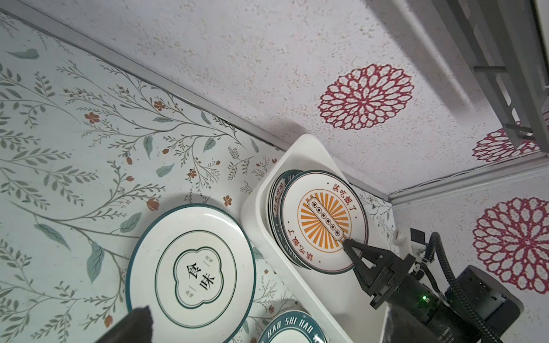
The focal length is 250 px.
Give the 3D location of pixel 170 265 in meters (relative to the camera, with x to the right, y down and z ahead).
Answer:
(-0.134, 0.114, 0.313)

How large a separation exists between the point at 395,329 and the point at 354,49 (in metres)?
0.372

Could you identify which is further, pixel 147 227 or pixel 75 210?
pixel 147 227

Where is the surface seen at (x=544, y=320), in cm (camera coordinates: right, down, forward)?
(60.1, 31.0, 54.7)

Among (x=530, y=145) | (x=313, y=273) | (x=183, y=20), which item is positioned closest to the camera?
(x=183, y=20)

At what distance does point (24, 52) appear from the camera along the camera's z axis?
29.1 centimetres

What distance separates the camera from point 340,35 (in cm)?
35.4

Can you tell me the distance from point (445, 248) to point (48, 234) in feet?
2.900

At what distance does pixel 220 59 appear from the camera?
390 millimetres

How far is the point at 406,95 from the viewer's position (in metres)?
0.460

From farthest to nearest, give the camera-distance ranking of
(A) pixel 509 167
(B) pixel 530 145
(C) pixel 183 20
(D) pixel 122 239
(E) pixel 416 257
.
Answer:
1. (A) pixel 509 167
2. (B) pixel 530 145
3. (E) pixel 416 257
4. (C) pixel 183 20
5. (D) pixel 122 239

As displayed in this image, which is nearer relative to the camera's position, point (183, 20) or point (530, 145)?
point (183, 20)

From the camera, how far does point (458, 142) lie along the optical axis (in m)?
0.591

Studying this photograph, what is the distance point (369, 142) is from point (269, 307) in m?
0.408

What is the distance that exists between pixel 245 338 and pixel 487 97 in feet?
1.452

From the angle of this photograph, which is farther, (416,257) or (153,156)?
(416,257)

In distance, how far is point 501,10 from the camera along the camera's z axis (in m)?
0.205

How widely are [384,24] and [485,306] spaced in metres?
0.358

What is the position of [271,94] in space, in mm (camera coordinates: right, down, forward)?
(-6, -130, 456)

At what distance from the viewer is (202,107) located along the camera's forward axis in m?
0.447

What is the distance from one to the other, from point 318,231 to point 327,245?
0.091ft

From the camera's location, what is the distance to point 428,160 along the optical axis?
0.664 metres

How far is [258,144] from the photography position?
489mm
